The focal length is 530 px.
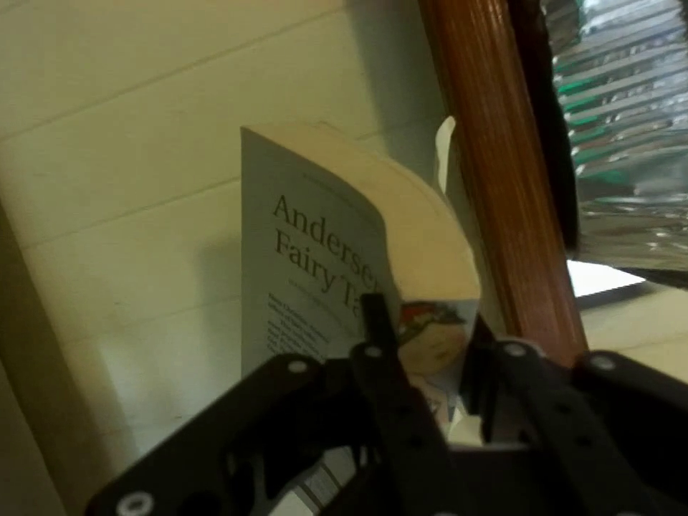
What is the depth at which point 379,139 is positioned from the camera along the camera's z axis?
362mm

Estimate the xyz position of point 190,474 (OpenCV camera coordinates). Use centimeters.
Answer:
(-2.6, 3.6, 8.7)

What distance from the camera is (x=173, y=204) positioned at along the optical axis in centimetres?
39.4

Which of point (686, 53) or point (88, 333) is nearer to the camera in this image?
point (686, 53)

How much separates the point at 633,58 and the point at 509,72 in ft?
0.185

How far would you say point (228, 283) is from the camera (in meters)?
0.399

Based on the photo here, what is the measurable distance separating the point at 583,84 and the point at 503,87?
3.8 centimetres

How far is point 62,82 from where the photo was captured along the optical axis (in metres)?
0.390

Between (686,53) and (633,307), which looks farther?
(633,307)

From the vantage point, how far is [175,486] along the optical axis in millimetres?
84

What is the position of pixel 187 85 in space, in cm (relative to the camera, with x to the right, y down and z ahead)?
(-11.3, -12.4, 37.5)

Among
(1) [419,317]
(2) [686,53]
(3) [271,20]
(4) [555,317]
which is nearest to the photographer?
(1) [419,317]

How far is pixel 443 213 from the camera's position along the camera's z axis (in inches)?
6.18

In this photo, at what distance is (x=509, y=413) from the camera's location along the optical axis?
0.112 metres

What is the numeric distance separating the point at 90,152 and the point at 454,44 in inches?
10.96

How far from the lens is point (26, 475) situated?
334mm

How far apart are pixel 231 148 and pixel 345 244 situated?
0.238 meters

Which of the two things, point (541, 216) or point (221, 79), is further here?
point (221, 79)

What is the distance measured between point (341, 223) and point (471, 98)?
15.7 centimetres

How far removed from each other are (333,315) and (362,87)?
0.736 feet

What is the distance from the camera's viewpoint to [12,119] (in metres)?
0.398

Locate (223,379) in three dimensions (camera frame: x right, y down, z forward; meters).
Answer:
(-0.097, 0.098, 0.419)

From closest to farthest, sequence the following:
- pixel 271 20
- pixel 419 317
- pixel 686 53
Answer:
pixel 419 317 < pixel 686 53 < pixel 271 20
